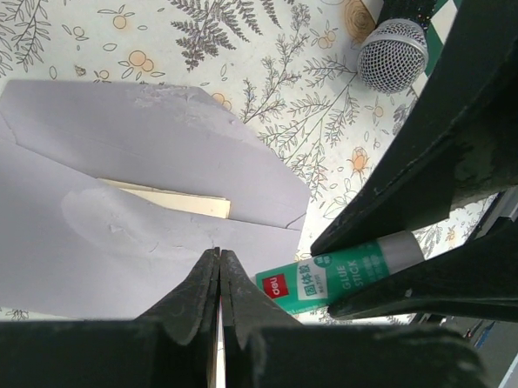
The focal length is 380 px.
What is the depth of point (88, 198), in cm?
23.3
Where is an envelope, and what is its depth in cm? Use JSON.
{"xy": [70, 250], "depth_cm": 23.1}
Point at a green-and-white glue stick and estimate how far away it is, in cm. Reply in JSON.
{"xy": [304, 285], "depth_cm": 13.7}
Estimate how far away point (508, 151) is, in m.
0.104
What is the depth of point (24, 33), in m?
0.216
